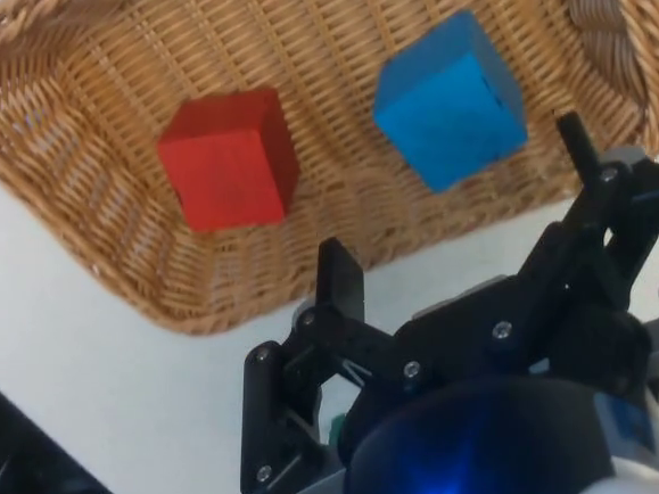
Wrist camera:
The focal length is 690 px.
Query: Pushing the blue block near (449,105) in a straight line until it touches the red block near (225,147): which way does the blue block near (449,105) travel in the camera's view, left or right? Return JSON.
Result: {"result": "left"}
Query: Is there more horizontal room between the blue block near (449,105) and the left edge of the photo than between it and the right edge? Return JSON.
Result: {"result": "yes"}
